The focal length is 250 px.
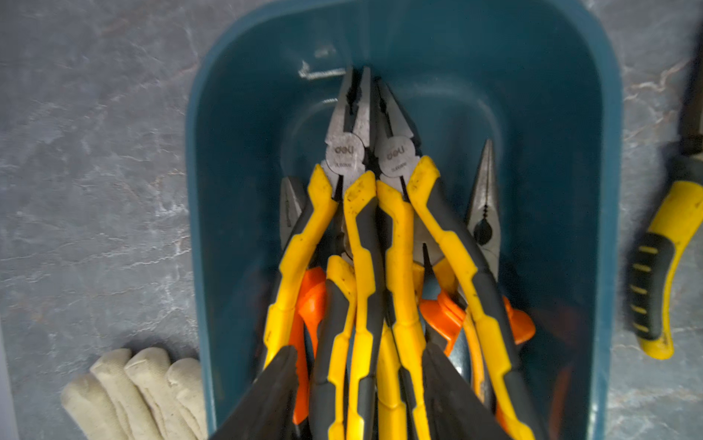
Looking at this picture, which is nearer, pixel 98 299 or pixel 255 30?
pixel 255 30

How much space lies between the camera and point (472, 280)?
4.11 inches

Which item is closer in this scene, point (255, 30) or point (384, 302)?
point (255, 30)

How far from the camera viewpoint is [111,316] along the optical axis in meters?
0.22

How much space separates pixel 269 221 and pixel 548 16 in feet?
0.51

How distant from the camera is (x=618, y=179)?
8.0 centimetres

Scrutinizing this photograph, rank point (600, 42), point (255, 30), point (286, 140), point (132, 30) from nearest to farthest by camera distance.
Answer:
point (600, 42)
point (255, 30)
point (286, 140)
point (132, 30)

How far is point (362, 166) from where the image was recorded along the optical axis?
126 millimetres

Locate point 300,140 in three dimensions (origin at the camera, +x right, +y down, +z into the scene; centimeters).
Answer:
(-3.3, -4.9, 16.3)

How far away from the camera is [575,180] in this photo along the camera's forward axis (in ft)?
0.30

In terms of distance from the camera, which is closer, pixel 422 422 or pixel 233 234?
pixel 422 422

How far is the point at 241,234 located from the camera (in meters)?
0.14

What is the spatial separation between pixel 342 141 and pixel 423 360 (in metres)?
0.10

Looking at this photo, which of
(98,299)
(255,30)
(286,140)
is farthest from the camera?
(98,299)

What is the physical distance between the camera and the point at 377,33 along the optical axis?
110 millimetres

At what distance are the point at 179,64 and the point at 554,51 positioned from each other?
22.4cm

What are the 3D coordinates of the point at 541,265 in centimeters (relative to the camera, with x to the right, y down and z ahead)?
(8.6, 1.9, 11.2)

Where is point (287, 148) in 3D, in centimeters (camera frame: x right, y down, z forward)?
(-4.2, -4.4, 16.4)

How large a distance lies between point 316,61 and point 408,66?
1.91 inches

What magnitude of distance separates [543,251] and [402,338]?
74 mm

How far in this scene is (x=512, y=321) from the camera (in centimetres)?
11.7

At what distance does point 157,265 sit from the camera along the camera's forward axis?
0.20 metres

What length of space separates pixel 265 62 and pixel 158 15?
5.47 inches
